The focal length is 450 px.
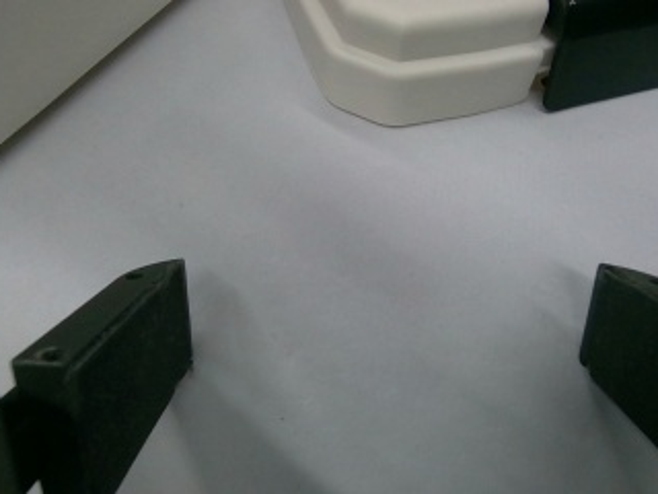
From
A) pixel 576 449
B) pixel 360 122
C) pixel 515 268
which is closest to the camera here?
pixel 576 449

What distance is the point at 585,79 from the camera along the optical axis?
122 millimetres

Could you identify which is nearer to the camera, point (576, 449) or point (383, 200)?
point (576, 449)

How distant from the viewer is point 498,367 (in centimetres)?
9.6

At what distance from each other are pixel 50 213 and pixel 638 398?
0.126 m

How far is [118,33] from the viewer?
13.6 centimetres

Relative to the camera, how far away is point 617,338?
7.6cm

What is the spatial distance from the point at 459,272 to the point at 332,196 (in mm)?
38

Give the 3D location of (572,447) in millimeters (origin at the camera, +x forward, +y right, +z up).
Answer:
(80, 45, -37)

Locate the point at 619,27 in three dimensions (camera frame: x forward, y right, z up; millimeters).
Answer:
(114, 76, 57)

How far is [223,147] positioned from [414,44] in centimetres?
5.8

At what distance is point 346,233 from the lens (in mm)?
112

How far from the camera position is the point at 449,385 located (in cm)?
9.5

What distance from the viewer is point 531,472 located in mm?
87

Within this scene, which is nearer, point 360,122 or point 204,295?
point 204,295

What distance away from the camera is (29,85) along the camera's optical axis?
4.73 inches

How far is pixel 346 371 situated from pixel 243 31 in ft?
0.375

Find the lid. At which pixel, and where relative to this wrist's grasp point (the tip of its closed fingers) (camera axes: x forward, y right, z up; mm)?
[441,48], offset (-1, 16, 58)
